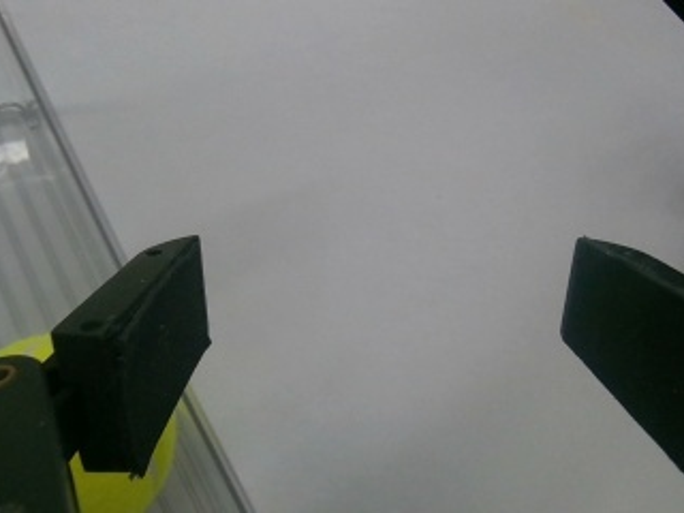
**Question:** Which object, the surface at (28, 80) or the surface at (644, 73), has more distance to the camera?
**Answer:** The surface at (644, 73).

**Question:** What's the camera depth reading for the surface at (616, 167)?
**Answer:** 344mm.

**Question:** Which is nearest the camera out of the surface at (82, 364) and the surface at (18, 137)?
**Answer:** The surface at (82, 364).

**Question:** Farther one, the surface at (35, 176) or the surface at (546, 116)?
**Answer:** The surface at (546, 116).

